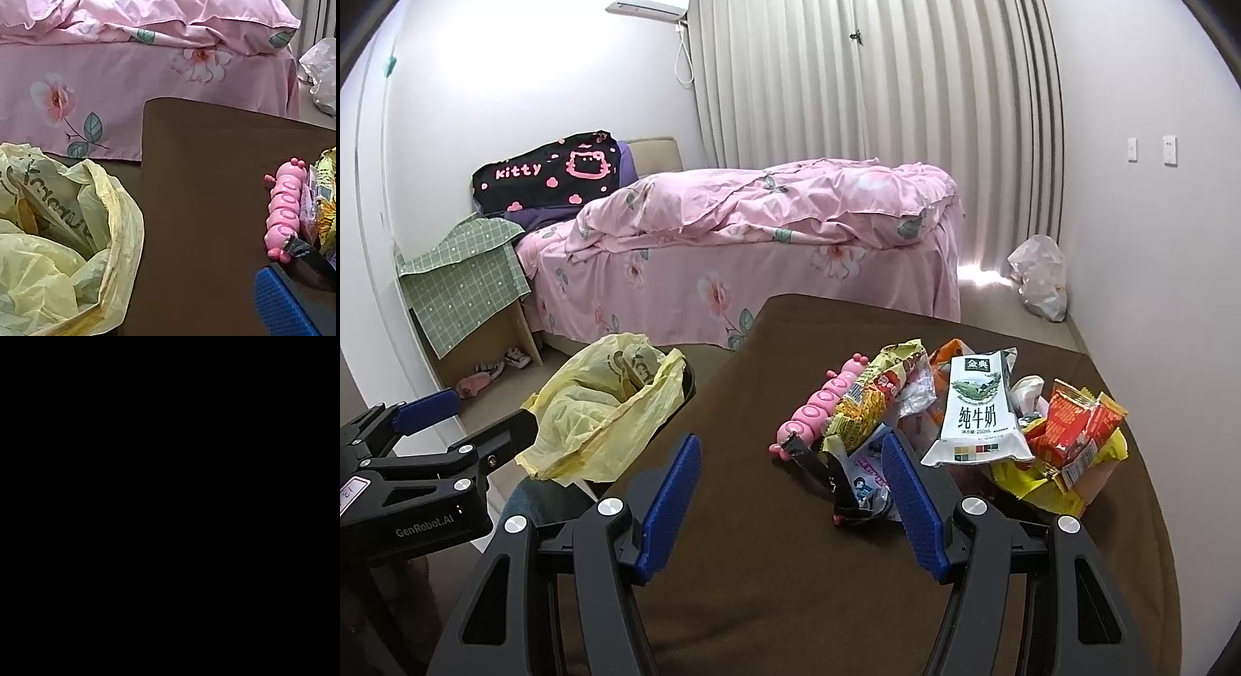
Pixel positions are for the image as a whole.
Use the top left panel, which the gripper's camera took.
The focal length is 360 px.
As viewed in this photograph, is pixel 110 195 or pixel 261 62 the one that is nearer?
pixel 110 195

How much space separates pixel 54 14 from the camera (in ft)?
2.009

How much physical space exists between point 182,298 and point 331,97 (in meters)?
1.854

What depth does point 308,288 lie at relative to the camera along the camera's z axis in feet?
0.920

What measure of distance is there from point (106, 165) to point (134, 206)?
18.46 inches

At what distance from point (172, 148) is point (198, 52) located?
0.269 m

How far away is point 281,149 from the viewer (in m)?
0.482

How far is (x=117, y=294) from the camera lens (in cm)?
22.5

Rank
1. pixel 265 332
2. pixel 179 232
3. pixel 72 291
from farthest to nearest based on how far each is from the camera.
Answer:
pixel 179 232
pixel 265 332
pixel 72 291

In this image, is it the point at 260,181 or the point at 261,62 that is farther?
the point at 261,62

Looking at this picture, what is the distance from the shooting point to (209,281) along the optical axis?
0.896 feet

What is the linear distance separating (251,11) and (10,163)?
46.0 centimetres

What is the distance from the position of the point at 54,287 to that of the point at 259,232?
0.646ft

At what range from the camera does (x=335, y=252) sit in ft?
0.938

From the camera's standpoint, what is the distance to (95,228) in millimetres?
343

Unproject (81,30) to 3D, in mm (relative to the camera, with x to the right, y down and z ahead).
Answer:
(-160, -266, 634)

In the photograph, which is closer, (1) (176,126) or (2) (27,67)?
(1) (176,126)

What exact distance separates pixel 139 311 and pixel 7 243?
11.9cm

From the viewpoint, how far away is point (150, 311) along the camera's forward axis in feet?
0.799

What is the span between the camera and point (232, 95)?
2.147 ft

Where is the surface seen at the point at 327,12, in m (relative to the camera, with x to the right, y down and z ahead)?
(1.097, -1.019, 2.037)

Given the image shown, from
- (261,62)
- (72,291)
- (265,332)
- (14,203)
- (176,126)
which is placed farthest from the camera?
(261,62)

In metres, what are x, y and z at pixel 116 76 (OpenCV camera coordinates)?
(-0.097, -0.178, 0.673)
